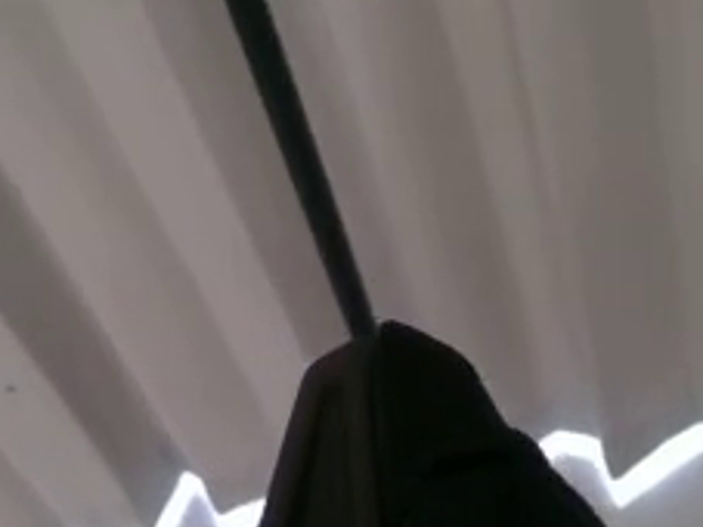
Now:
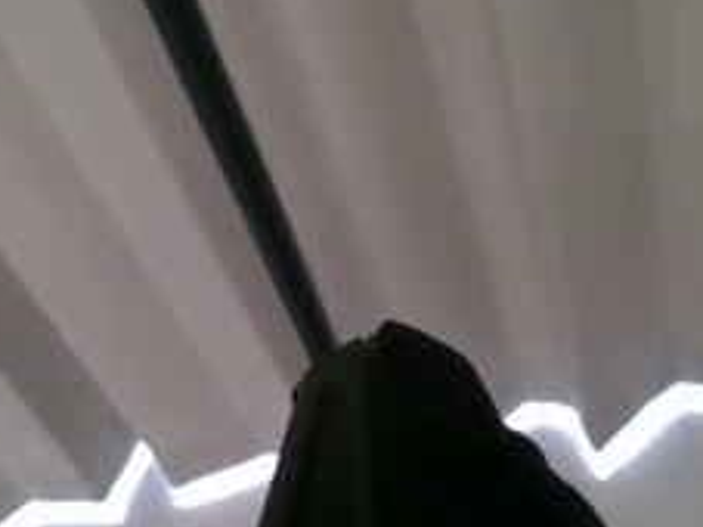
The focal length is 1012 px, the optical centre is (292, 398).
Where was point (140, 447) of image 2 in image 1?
[186, 478]
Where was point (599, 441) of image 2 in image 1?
[618, 470]
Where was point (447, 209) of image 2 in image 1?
[480, 250]
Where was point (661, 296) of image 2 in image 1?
[679, 337]
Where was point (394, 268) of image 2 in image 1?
[433, 296]
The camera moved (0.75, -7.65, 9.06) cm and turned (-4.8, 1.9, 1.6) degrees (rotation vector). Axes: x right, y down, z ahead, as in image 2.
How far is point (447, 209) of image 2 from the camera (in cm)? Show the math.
Same point in image 1: (480, 250)
Lens distortion: small
Corrected for the turn = (480, 250) rotated by (4.8, -1.9, -1.6) degrees = (443, 158)
Disparity in y = 158 − 209 = -51 px
Pixels from centre = 158 − 398 = -240 px
Depth = (focal length × move down − pixels from centre × move ahead) / disparity = (1012 × (-7.65) − (-240) × 9.06) / (-51) = (-7741.8 − (-2174.4)) / (-51) = -5567.4 / (-51) = 109.2 cm
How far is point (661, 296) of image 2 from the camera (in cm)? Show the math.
Same point in image 1: (679, 337)
Lens distortion: small
Corrected for the turn = (679, 337) rotated by (4.8, -1.9, -1.6) degrees = (641, 242)
Disparity in y = 242 − 296 = -54 px
Pixels from centre = 242 − 398 = -156 px
Depth = (focal length × move down − pixels from centre × move ahead) / disparity = (1012 × (-7.65) − (-156) × 9.06) / (-54) = (-7741.8 − (-1413.36)) / (-54) = -6328.44 / (-54) = 117.2 cm
